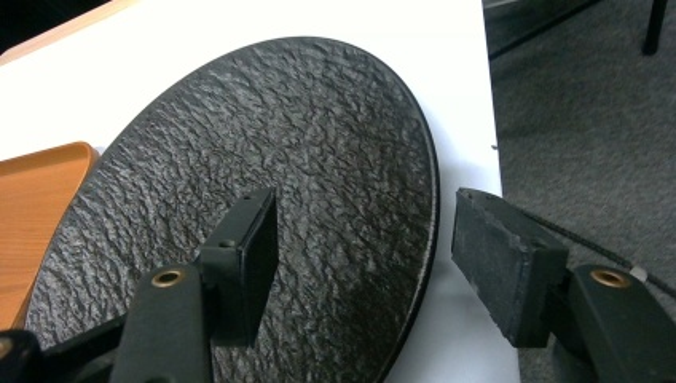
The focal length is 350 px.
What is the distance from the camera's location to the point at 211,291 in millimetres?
70

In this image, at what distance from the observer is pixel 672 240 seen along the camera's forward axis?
62.3 centimetres

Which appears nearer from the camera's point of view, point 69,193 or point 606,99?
point 69,193

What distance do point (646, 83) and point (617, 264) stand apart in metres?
0.421

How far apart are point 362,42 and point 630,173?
0.767 metres

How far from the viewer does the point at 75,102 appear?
1.078 feet

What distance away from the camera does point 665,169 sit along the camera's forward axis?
0.673 m

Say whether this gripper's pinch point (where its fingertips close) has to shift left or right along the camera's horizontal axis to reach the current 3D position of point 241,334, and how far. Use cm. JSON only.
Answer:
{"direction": "left", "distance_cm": 2.9}

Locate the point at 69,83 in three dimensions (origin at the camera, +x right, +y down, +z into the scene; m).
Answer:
(-0.280, -0.112, 0.359)

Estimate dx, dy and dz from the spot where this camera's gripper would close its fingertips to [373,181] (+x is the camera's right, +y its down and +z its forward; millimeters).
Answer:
(5, -10, 18)

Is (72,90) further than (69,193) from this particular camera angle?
Yes

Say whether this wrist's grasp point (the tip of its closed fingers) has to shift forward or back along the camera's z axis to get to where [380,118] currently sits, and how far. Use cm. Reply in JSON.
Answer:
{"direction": "forward", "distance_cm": 2.5}

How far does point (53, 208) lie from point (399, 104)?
0.839 ft

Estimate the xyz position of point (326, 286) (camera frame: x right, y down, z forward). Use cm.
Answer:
(-0.4, 3.4, 12.2)

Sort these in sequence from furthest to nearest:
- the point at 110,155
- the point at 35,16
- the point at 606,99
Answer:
the point at 35,16
the point at 606,99
the point at 110,155

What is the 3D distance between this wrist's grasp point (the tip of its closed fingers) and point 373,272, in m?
0.021

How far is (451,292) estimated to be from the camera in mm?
118

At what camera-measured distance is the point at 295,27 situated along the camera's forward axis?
0.229 meters

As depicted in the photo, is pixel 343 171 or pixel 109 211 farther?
pixel 109 211

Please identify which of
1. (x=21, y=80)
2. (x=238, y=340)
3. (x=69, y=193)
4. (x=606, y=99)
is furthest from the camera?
(x=606, y=99)

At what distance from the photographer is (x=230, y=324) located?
0.238 feet

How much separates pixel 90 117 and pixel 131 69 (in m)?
0.055

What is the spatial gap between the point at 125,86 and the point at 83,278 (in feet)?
0.627

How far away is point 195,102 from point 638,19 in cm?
109.1

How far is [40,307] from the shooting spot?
0.562ft

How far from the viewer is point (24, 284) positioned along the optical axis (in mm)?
215

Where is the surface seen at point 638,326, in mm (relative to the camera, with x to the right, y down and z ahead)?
(46, 21, 52)
